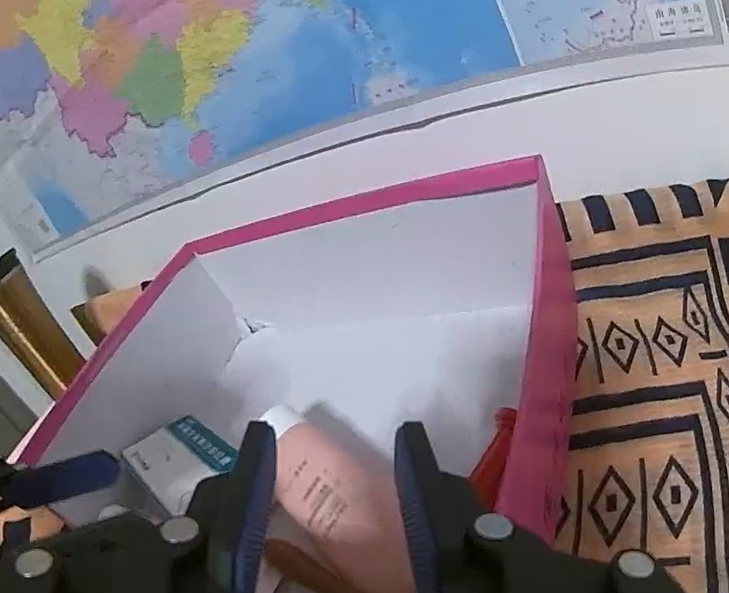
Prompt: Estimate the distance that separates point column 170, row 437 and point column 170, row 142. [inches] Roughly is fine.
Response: ~10 in

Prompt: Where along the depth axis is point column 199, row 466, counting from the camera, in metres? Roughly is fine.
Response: Approximately 0.29 m.

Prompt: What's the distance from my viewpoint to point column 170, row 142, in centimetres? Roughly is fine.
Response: It's 41 cm away.

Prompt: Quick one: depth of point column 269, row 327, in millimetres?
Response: 431 mm, roughly.

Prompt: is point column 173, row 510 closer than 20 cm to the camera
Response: no

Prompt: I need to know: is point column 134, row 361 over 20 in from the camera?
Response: no

